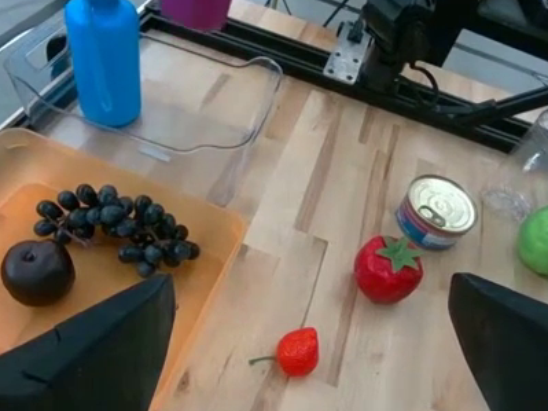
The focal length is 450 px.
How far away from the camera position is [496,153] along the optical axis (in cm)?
66.7

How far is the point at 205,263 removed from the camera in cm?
44.9

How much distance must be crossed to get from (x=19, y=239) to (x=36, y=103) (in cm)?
18.8

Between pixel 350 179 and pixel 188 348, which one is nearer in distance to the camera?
pixel 188 348

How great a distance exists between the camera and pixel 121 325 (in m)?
0.077

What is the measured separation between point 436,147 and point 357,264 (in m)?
0.289

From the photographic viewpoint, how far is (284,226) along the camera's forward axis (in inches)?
19.70

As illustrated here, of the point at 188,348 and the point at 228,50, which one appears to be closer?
the point at 188,348

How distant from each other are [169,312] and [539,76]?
3.088 m

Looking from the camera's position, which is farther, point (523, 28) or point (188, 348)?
point (523, 28)

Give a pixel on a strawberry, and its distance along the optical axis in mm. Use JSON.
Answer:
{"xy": [298, 351], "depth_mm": 375}

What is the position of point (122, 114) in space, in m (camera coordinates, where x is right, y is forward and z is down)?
(-0.182, 0.537, -0.109)

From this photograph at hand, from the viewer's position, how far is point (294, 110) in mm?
638

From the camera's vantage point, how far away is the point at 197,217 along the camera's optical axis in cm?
43.6

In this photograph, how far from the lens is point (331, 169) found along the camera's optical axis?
0.575m

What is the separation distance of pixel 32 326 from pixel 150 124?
282 mm

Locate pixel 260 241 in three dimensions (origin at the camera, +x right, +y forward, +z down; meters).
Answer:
(-0.015, 0.482, 0.039)

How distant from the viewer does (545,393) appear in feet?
0.245
